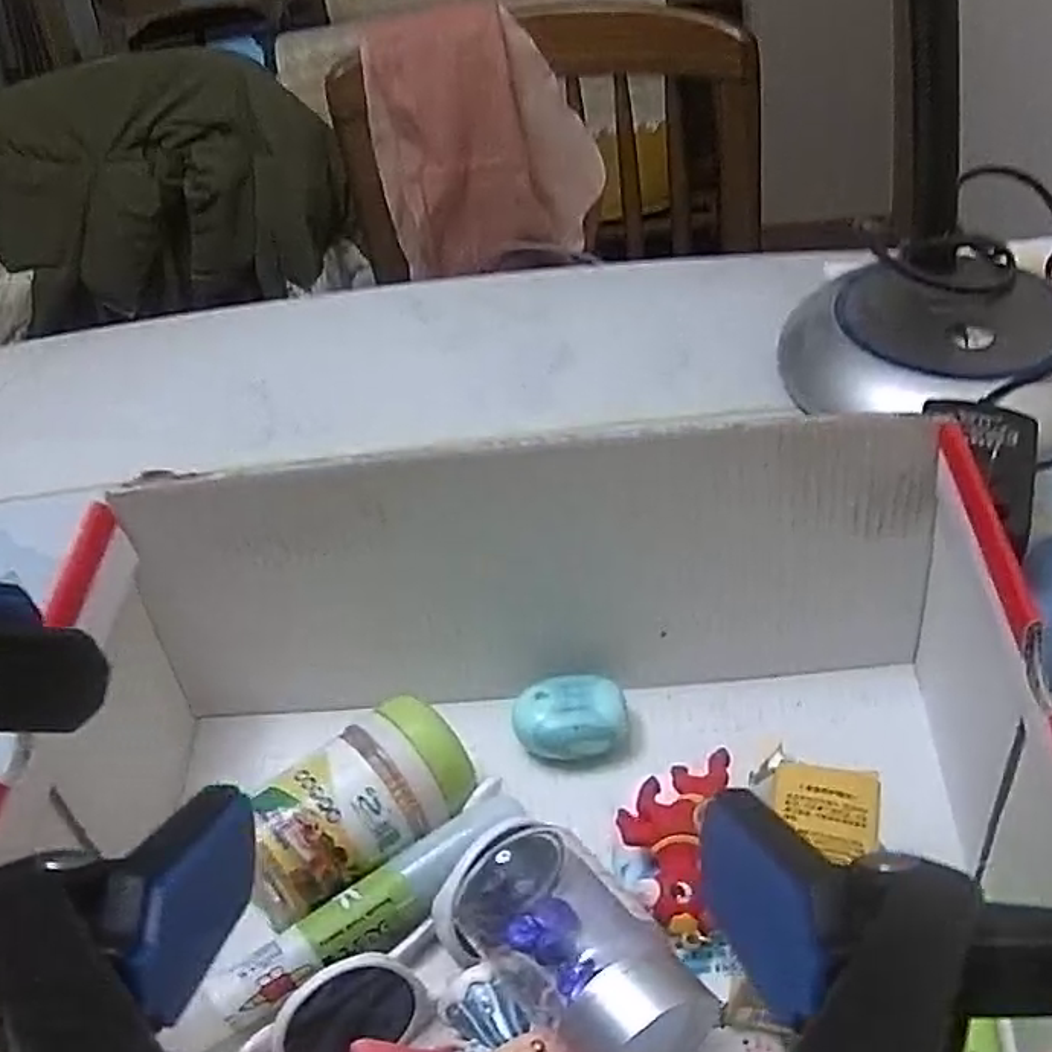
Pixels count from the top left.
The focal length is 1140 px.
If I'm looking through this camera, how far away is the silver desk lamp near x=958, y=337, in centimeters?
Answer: 50.5
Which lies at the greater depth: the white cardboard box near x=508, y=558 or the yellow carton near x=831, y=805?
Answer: white cardboard box
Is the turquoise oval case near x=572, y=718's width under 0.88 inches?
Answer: No
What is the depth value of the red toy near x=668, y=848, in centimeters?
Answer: 30.3
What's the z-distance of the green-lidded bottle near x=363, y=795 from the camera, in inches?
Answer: 13.2
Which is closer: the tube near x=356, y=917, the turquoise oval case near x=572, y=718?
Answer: tube
